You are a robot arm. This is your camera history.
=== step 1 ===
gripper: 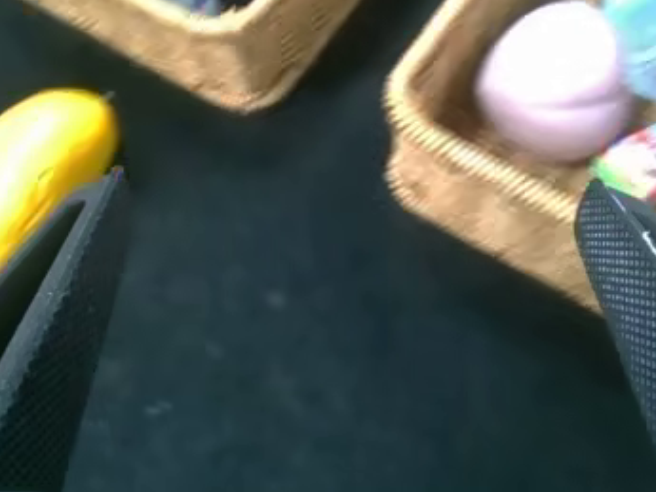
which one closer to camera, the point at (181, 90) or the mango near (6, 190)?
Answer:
the mango near (6, 190)
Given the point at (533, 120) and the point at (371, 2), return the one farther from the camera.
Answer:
the point at (371, 2)
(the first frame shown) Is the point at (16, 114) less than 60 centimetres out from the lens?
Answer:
yes
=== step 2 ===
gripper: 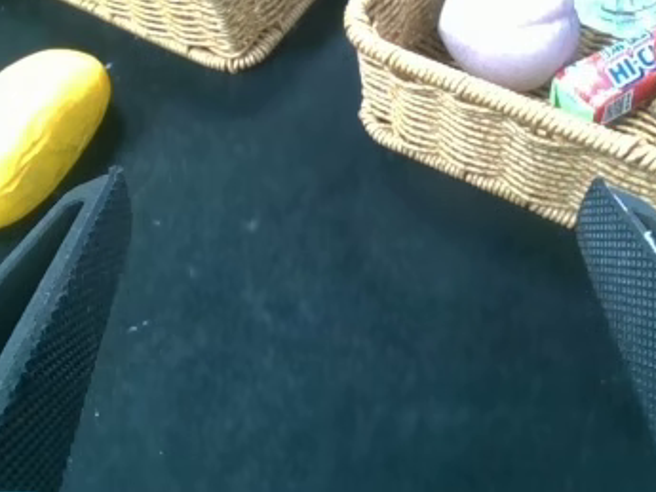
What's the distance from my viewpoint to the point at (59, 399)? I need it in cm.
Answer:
9.3 centimetres
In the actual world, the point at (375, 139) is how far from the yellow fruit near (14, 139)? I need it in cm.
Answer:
18.1 centimetres
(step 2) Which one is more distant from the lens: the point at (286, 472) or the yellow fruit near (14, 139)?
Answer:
the yellow fruit near (14, 139)
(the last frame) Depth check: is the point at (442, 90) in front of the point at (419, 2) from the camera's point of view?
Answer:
yes
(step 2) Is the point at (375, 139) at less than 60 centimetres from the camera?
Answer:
yes
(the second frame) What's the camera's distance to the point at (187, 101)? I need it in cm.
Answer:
34.8 centimetres
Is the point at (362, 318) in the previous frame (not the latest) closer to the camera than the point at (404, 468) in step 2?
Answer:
no
